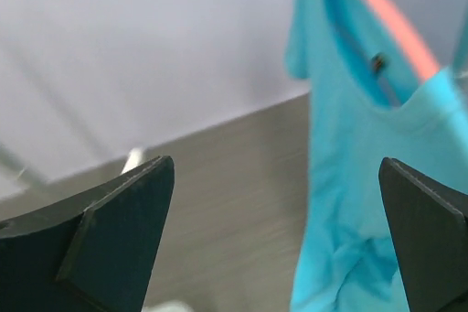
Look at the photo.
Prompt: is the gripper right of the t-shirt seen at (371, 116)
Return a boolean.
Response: false

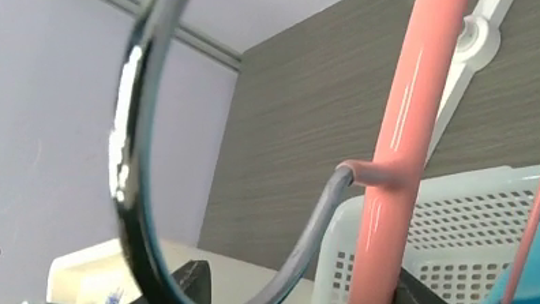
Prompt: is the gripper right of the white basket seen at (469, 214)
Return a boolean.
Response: false

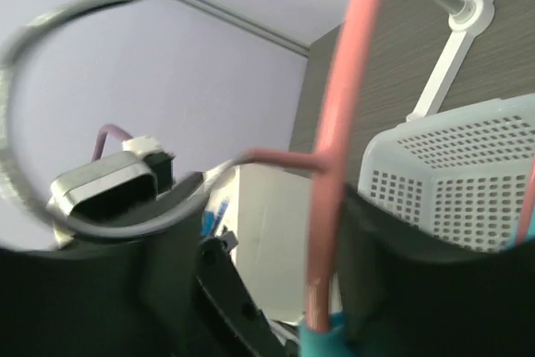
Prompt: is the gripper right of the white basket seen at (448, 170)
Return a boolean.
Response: false

